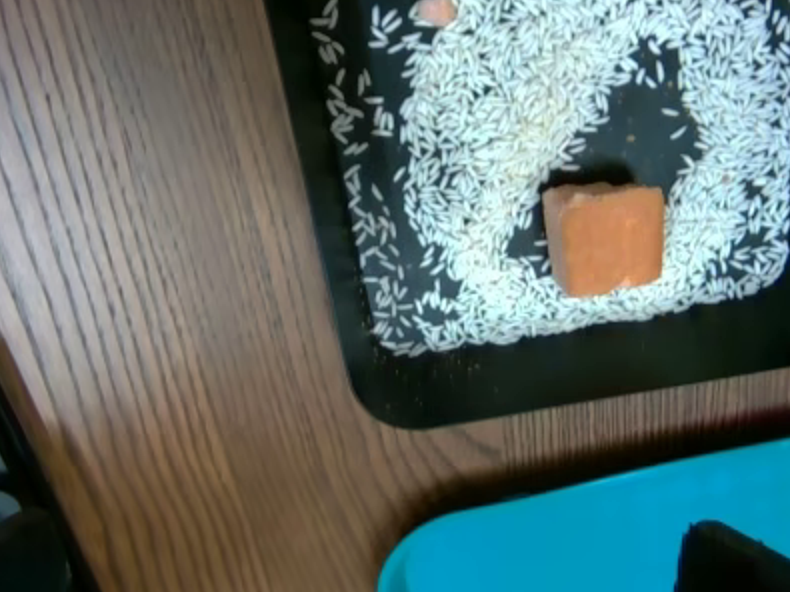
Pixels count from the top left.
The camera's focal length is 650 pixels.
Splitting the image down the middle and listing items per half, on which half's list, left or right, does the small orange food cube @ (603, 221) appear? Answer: right
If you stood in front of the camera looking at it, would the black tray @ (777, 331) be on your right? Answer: no
